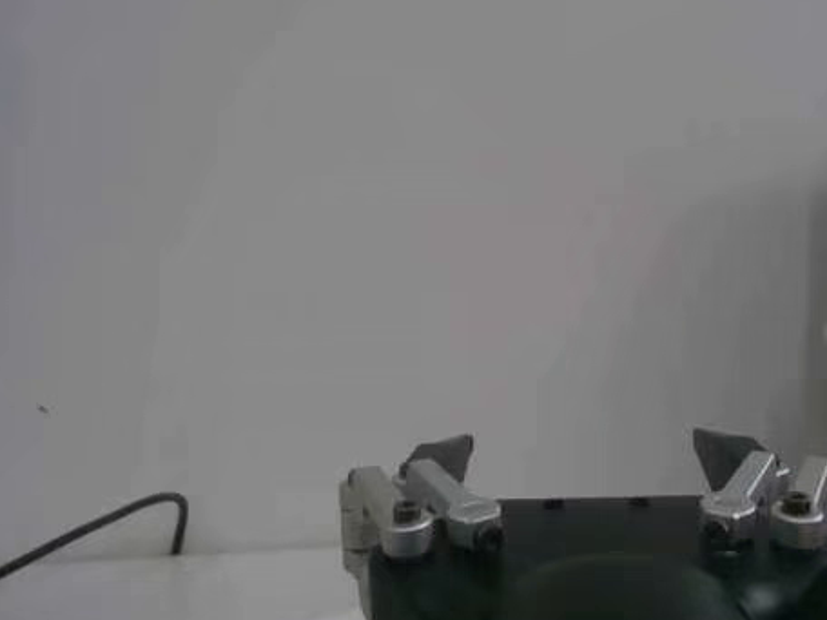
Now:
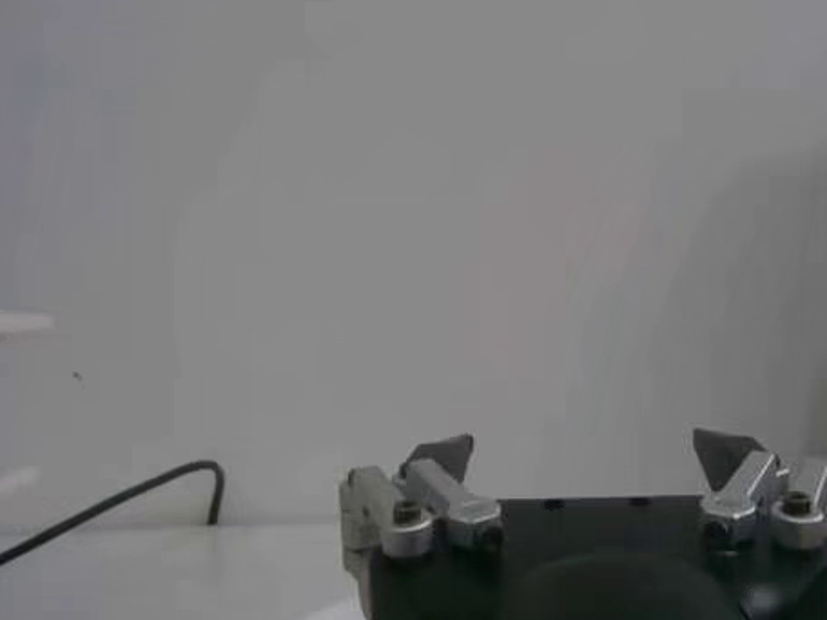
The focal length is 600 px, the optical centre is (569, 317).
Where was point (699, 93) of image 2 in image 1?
[656, 128]
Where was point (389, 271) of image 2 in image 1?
[352, 303]
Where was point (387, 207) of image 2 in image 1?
[350, 242]
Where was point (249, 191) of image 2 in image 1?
[215, 228]
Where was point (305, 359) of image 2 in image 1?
[269, 391]
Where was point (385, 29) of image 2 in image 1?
[349, 71]
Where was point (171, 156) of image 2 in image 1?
[138, 195]
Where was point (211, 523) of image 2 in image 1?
[174, 553]
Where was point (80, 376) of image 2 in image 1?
[45, 410]
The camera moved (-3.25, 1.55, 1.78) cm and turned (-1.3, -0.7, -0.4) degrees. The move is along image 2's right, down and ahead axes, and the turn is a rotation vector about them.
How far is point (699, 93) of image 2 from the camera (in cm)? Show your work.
Same point in image 1: (656, 128)
Lens distortion: small
With the camera's turn undone = (656, 128) rotated by (1.3, 0.7, 0.4) degrees = (666, 113)
Parallax in x = 666 − 699 = -33 px
Pixels from centre = 666 − 569 = 97 px
Depth = (focal length × move right − pixels from centre × move ahead) ÷ parallax = (600 × (-3.25) − 97 × 1.78) ÷ (-33) = (-1950 − 172.66) ÷ (-33) = -2122.66 ÷ (-33) = 64.3 cm
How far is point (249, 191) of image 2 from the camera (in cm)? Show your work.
Same point in image 1: (215, 228)
Lens distortion: small
With the camera's turn undone = (215, 228) rotated by (1.3, 0.7, 0.4) degrees = (224, 212)
Parallax in x = 224 − 249 = -25 px
Pixels from centre = 224 − 569 = -345 px
Depth = (focal length × move right − pixels from centre × move ahead) ÷ parallax = (600 × (-3.25) − (-345) × 1.78) ÷ (-25) = (-1950 − (-614.1)) ÷ (-25) = -1335.9 ÷ (-25) = 53.4 cm
